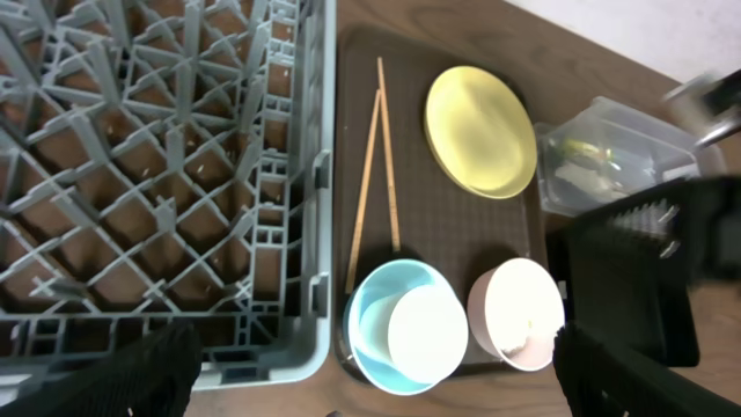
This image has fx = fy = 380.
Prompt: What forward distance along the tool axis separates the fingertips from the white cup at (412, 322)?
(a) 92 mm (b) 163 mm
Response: b

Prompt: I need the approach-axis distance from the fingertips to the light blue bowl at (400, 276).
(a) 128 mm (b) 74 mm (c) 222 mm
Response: c

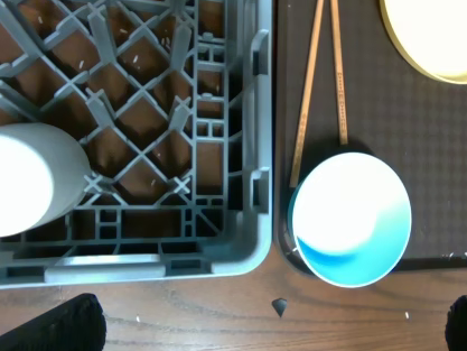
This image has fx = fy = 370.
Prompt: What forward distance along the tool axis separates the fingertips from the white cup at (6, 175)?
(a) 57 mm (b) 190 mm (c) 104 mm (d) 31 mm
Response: c

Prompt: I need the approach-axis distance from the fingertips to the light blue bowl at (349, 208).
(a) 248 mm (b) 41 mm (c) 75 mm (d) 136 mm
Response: a

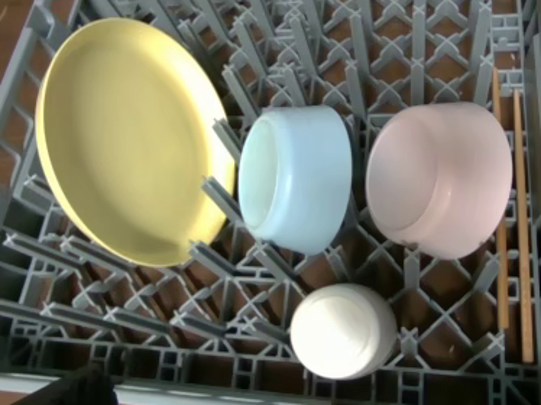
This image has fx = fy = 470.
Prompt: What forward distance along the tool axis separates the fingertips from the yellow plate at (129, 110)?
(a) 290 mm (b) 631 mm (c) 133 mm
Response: a

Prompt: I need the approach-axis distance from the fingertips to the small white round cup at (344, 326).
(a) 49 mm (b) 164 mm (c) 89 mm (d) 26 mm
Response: b

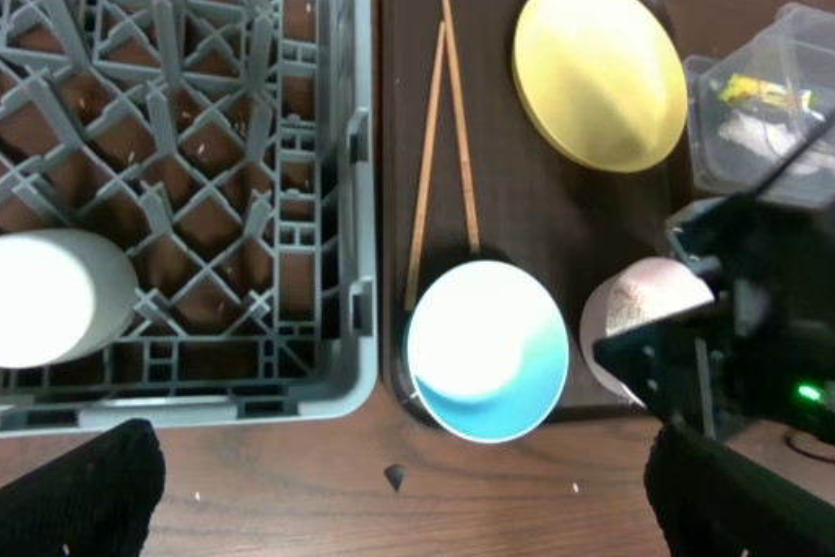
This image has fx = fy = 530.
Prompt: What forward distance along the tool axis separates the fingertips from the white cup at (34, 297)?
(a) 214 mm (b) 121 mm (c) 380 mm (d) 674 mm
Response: b

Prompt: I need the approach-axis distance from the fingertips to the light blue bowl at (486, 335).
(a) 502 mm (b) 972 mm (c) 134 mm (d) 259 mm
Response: d

